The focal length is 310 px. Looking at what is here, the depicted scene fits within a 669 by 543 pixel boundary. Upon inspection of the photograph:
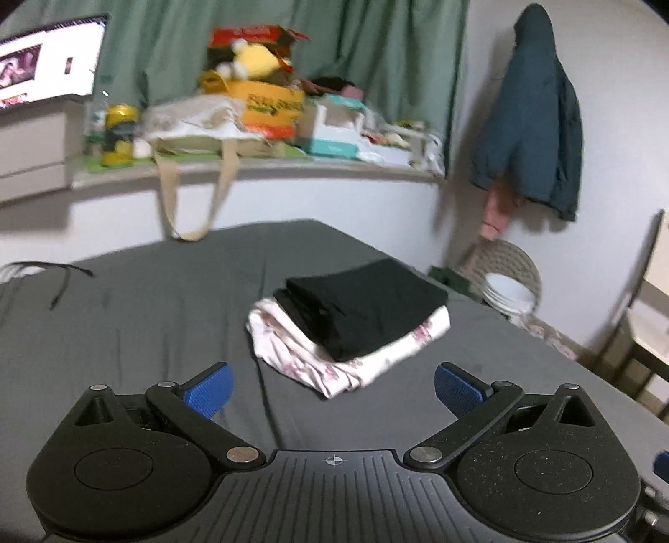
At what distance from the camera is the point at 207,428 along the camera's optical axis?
0.071 metres

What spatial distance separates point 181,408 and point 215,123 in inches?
28.54

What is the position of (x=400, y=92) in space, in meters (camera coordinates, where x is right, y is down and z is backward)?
(0.274, -0.831, -1.117)

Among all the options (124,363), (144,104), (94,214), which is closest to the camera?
(124,363)

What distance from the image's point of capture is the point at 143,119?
2.267 ft

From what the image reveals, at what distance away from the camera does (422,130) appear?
41.47 inches

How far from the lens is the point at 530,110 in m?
0.819

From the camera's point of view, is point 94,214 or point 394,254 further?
point 394,254

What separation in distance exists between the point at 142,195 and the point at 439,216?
121.8 cm

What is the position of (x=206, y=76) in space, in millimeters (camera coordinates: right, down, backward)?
(-428, -713, -807)

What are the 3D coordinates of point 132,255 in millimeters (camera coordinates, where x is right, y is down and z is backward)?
(-357, -62, -471)

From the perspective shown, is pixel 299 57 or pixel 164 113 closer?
pixel 164 113

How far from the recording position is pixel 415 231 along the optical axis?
1.255m

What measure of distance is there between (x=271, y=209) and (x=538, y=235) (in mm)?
1281

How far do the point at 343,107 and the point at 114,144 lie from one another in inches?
24.88

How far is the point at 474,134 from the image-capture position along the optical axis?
124.3cm

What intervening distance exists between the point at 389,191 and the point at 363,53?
2.580ft

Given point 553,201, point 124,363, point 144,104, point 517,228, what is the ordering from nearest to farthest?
point 124,363, point 144,104, point 553,201, point 517,228

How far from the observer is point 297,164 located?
0.677 metres

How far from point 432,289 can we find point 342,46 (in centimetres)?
138.2

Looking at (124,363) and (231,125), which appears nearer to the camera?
(124,363)

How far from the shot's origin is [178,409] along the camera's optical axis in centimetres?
7.8

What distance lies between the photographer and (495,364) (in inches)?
15.46
